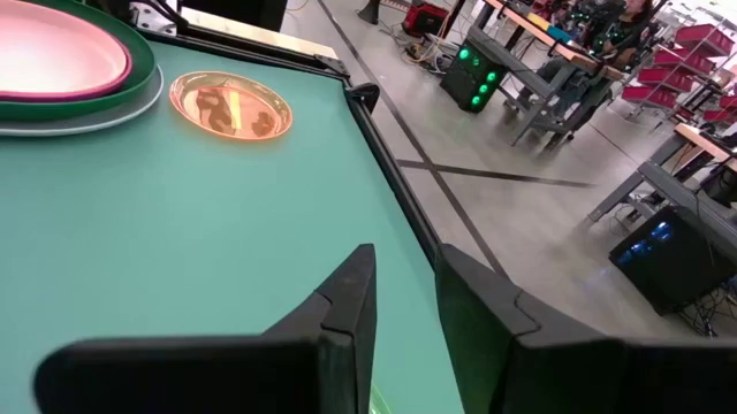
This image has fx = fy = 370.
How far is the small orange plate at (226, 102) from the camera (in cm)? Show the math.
Real size ≈ 16.0 cm
Opposite edges: (171, 86), (290, 125)
Size in pixels = √((290 - 171)² + (125 - 86)²) = 125 px
Depth = focal length · real size / size in pixels = 370 · 16.0 / 125 = 47.4 cm
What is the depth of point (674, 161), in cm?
274.5
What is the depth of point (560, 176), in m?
3.342
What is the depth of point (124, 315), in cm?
27.4
